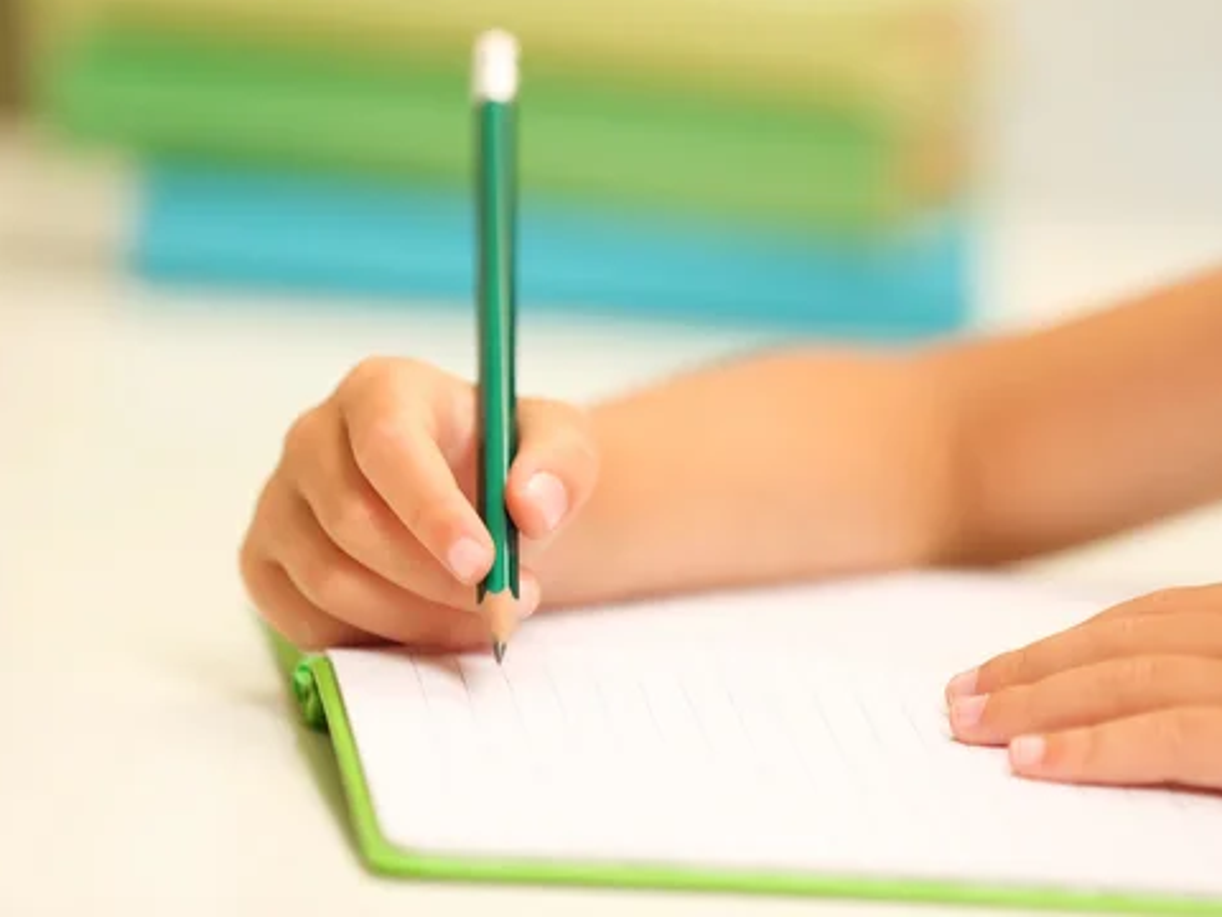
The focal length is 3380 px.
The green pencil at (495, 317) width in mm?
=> 7 mm
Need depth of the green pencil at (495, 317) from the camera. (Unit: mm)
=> 654 mm
